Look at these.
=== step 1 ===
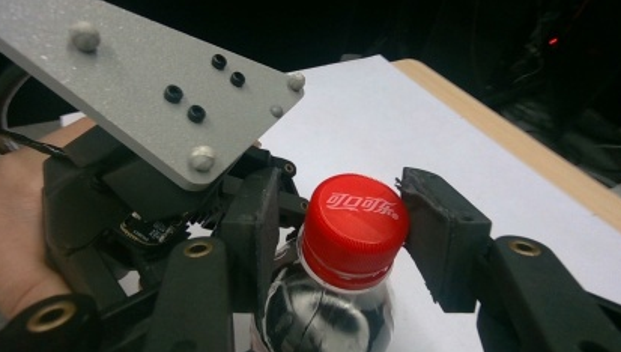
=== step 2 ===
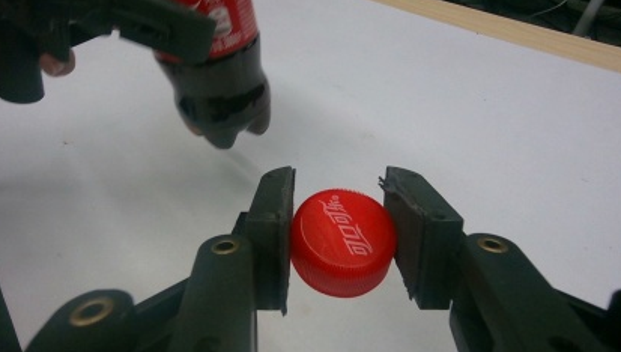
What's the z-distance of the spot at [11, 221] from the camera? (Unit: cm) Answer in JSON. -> {"estimate_cm": 26.0}
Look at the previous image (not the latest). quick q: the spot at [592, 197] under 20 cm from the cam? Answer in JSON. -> {"estimate": false}
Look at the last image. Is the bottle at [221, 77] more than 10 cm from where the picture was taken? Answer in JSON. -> {"estimate": true}
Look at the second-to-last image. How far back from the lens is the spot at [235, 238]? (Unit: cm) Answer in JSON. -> {"estimate_cm": 6.8}
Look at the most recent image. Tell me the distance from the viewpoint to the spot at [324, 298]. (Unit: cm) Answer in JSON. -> {"estimate_cm": 20.2}
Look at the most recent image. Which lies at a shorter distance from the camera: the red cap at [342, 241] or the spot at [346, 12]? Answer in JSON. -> {"estimate": "red cap at [342, 241]"}
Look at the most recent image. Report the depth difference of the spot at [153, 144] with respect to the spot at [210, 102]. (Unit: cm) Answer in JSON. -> {"estimate_cm": 11.5}
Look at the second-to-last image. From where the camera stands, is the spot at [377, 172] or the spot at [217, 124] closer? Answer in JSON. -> {"estimate": "spot at [217, 124]"}
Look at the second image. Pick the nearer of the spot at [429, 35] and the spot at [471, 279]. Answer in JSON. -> {"estimate": "spot at [471, 279]"}
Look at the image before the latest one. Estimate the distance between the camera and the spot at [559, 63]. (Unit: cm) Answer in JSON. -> {"estimate_cm": 167.5}
